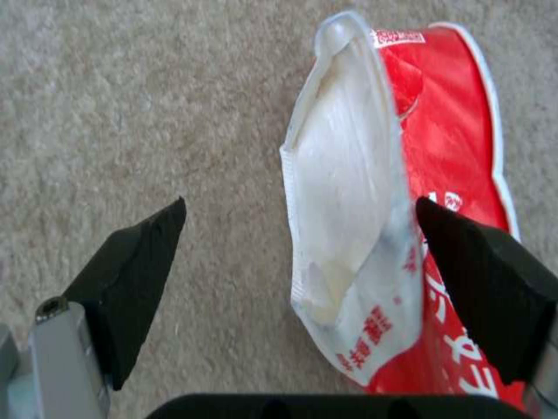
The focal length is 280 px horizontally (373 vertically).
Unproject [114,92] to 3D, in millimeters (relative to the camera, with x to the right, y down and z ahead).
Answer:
(-90, -48, 152)

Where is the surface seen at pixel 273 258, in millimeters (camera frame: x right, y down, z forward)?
(-3, 18, 136)

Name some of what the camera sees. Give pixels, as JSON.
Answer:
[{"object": "opened red wrapper", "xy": [407, 222]}]

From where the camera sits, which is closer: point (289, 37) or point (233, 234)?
point (233, 234)

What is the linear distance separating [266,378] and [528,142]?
0.163m

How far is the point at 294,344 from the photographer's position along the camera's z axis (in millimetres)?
128

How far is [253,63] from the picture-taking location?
0.513 feet

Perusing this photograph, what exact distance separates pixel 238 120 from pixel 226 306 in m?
0.072

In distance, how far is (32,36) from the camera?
15.9 centimetres

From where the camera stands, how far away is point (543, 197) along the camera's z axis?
14.1 cm

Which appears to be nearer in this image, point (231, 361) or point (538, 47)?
point (231, 361)

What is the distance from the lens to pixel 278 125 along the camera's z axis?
149mm

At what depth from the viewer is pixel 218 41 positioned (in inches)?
6.27

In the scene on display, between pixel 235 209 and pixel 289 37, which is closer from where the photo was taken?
pixel 235 209

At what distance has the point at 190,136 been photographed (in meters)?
0.147

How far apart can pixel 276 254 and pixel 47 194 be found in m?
0.117

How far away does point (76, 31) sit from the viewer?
0.160 metres
